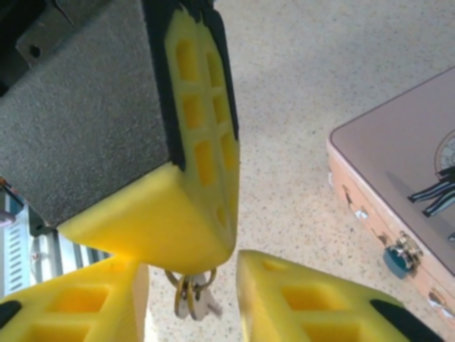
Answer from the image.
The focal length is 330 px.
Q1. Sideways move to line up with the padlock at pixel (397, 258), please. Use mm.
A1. 185 right

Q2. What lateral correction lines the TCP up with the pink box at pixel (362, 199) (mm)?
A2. 168 right

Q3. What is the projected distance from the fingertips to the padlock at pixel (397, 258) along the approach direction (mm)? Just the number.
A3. 147

